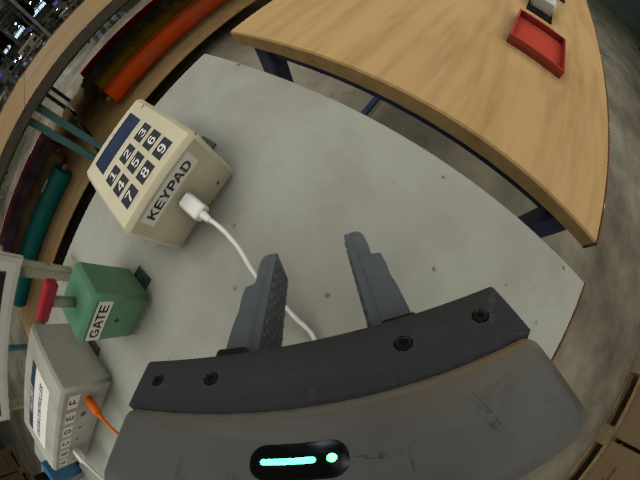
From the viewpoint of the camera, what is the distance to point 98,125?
127.7cm

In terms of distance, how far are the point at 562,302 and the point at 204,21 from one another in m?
2.336

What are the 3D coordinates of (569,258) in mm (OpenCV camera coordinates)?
(1332, 99, 939)

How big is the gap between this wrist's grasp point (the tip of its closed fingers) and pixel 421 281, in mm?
132

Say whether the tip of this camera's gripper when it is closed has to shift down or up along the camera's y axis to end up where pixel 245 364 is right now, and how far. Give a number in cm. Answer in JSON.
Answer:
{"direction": "down", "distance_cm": 2.2}

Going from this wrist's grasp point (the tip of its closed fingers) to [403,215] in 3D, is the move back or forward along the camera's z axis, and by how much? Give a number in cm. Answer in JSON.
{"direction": "forward", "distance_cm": 9.4}

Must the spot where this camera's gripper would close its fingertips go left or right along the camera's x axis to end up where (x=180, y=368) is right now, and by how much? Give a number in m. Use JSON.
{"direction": "left", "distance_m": 0.039}

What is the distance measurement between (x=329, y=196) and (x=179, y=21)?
1992 millimetres

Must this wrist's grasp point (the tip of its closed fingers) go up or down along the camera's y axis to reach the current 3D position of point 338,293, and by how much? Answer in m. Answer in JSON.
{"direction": "down", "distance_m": 0.040}

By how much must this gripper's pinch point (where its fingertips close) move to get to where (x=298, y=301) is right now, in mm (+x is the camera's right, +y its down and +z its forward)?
(-17, 48, 92)

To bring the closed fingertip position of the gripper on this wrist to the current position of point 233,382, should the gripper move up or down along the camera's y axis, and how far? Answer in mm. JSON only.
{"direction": "down", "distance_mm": 25}

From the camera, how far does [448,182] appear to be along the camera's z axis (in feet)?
0.809

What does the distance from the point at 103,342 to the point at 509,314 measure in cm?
43.8

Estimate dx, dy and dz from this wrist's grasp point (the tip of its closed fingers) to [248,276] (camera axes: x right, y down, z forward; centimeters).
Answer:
(-6.9, 2.6, 10.3)

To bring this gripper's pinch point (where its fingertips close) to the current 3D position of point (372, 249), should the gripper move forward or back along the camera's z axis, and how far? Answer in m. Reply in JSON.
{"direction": "forward", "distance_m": 0.092}

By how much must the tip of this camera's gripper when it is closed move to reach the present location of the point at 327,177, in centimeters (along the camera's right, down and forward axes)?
(1.1, -7.5, 11.1)

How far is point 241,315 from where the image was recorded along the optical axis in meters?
0.103

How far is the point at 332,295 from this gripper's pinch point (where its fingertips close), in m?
0.100

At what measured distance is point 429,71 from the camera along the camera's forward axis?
27.4cm

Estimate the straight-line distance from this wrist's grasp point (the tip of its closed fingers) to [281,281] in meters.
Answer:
0.026
